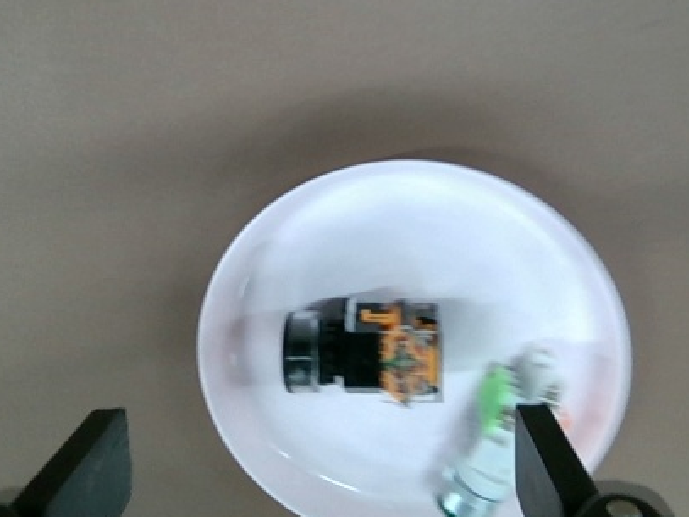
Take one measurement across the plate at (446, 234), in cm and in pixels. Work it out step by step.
Real span ≈ 18.6 cm
Opposite edges: (198, 355), (630, 355)
Span in pixels = 630 - 198 = 432 px
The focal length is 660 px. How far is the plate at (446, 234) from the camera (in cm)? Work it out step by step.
Distance = focal length * real span / span in pixels = 660 * 18.6 / 432 = 28.4 cm
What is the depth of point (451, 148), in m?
0.276
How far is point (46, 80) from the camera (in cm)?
28.5
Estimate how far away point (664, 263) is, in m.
0.279
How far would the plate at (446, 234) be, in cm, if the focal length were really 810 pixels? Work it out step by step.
Distance = focal length * real span / span in pixels = 810 * 18.6 / 432 = 34.9 cm
